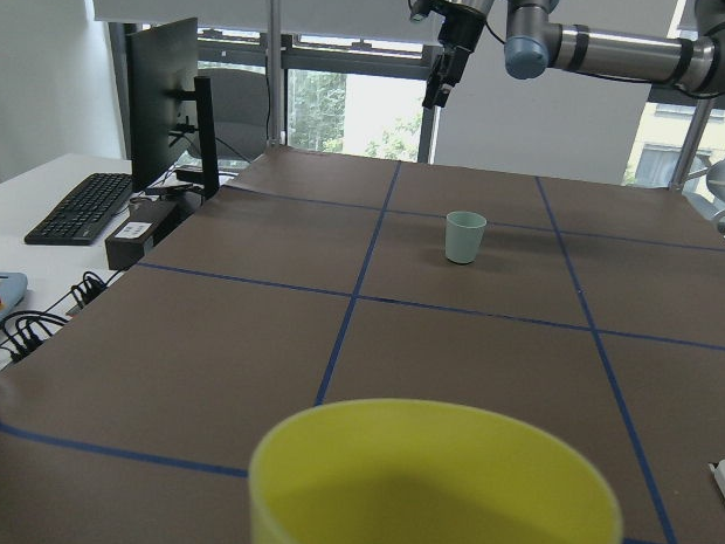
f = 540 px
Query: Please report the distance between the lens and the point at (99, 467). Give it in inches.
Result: 22.8in
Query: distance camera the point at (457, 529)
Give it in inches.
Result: 6.3in
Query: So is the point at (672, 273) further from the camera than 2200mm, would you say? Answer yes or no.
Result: No
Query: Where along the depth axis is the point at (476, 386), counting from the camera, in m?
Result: 0.742m
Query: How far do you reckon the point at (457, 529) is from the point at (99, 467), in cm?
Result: 53.7cm
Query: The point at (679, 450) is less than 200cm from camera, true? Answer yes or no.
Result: Yes
